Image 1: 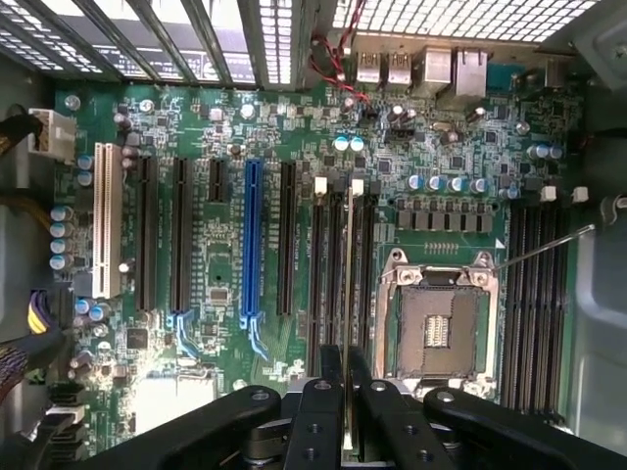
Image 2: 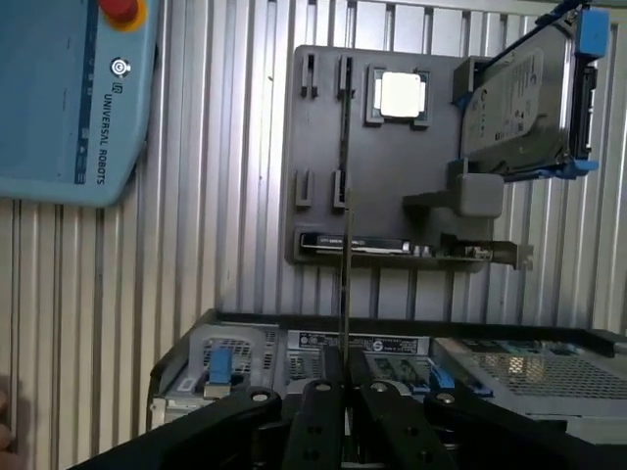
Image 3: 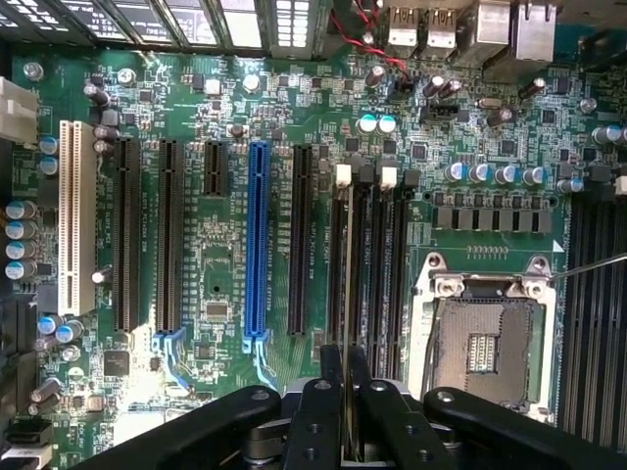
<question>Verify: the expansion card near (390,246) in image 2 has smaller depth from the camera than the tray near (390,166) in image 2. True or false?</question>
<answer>True.</answer>
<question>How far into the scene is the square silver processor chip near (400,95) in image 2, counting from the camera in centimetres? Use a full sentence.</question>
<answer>The depth of the square silver processor chip near (400,95) in image 2 is 37.0 cm.</answer>
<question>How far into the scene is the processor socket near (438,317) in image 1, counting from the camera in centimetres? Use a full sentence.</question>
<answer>The processor socket near (438,317) in image 1 has a depth from the camera of 24.0 cm.</answer>
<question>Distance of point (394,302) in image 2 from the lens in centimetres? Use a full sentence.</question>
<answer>The camera sees point (394,302) in image 2 at a depth of 40.2 cm.</answer>
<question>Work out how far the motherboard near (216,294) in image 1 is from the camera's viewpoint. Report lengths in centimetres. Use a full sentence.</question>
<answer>As far as I can tell, the motherboard near (216,294) in image 1 is 23.1 cm from the camera.</answer>
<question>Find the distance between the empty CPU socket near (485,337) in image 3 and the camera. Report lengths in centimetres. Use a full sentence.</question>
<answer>The distance from the camera to the empty CPU socket near (485,337) in image 3 is 19.6 cm.</answer>
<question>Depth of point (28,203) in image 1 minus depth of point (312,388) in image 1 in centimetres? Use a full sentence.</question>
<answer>How much farther point (28,203) in image 1 is than point (312,388) in image 1 from the camera: 9.8 cm.</answer>
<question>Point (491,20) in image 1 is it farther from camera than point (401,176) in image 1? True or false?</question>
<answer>False.</answer>
